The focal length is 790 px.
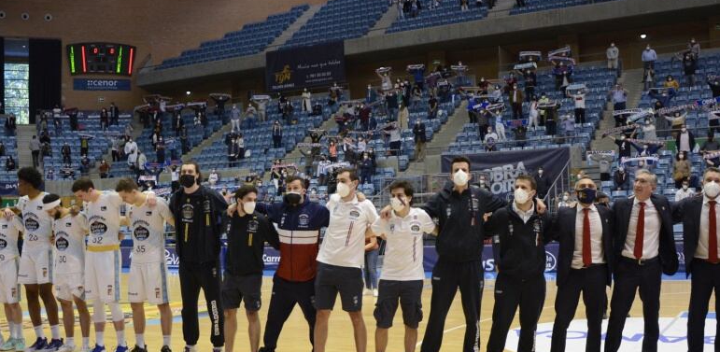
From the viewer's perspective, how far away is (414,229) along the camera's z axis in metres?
7.47

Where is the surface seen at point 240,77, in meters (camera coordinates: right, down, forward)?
(-6.17, -5.05, 40.77)

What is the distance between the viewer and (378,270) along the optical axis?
1887cm

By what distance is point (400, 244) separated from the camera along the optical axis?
7.47 metres

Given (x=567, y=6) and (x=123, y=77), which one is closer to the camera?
(x=567, y=6)

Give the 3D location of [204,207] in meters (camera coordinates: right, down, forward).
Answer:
(-1.68, 0.34, 8.46)

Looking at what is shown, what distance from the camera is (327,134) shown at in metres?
30.6

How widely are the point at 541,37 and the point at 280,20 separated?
46.3 feet

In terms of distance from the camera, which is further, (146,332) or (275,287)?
(146,332)

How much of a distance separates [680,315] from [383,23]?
1048 inches

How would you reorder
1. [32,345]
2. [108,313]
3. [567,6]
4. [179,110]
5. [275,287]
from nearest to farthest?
[275,287]
[32,345]
[108,313]
[567,6]
[179,110]

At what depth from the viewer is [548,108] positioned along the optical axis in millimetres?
25129

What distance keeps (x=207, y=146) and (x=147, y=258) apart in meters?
26.9

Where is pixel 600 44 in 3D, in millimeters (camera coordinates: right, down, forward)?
(9772, -5358, 32991)

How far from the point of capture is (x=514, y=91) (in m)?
27.2

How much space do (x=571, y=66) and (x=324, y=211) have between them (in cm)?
2298

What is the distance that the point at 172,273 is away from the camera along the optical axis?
23.2 metres

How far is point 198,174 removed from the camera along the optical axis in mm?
8396

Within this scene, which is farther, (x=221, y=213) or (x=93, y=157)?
(x=93, y=157)

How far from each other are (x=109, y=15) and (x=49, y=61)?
3.99m

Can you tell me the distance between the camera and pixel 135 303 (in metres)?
8.66

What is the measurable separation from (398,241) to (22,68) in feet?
123

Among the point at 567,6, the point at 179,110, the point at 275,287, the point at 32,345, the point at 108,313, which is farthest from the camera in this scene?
the point at 179,110
